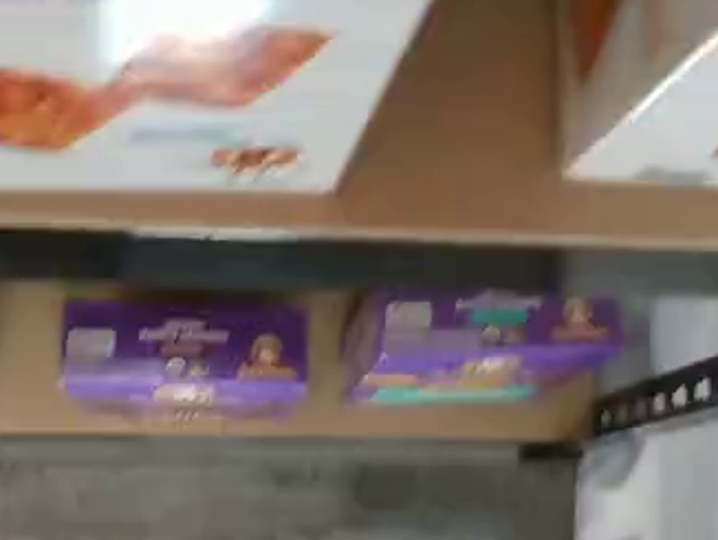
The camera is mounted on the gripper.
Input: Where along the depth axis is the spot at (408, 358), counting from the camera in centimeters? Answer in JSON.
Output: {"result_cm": 75.9}
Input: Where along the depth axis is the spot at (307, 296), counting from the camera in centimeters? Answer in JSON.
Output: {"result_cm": 94.9}
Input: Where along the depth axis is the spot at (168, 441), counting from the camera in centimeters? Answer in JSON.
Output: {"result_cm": 98.6}
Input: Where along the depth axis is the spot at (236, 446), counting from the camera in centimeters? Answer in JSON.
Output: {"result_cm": 99.3}
